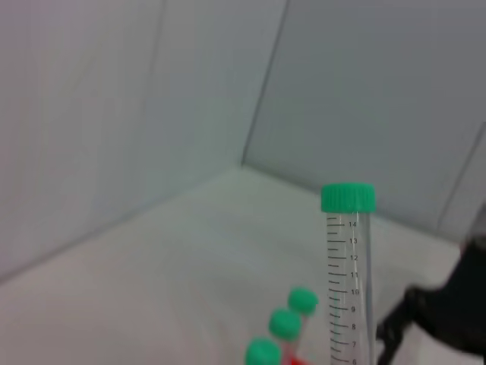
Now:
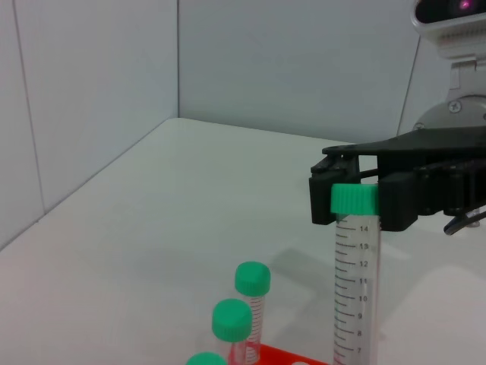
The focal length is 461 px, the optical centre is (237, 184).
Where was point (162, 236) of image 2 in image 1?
[216, 261]
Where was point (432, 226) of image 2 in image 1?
hidden
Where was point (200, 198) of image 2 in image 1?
[252, 238]
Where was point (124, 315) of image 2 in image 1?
[179, 315]
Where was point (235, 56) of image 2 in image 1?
[305, 124]
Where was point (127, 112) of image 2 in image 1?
[205, 151]
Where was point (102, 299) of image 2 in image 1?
[163, 299]
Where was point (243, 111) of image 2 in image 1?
[300, 172]
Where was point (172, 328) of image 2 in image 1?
[217, 336]
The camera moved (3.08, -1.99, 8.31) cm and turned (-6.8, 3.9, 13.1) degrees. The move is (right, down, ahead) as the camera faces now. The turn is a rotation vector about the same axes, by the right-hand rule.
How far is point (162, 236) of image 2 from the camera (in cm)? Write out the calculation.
Match in image 1: (216, 261)
Lens distortion: small
Corrected for the turn = (216, 261) rotated by (6.8, -3.9, -13.1) degrees = (197, 213)
Disparity in x = 197 - 162 = 35 px
Pixels from centre = 197 - 237 = -40 px
Depth = (focal length · move right - pixels from centre · move ahead) / disparity = (461 · 3.08 - (-40) · 8.31) / 35 = (1419.88 - (-332.4)) / 35 = 1752.28 / 35 = 50.1 cm
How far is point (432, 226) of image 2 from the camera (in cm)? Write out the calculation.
Match in image 1: hidden, so can't triangulate
Depth by eye ≈ 55.6 cm
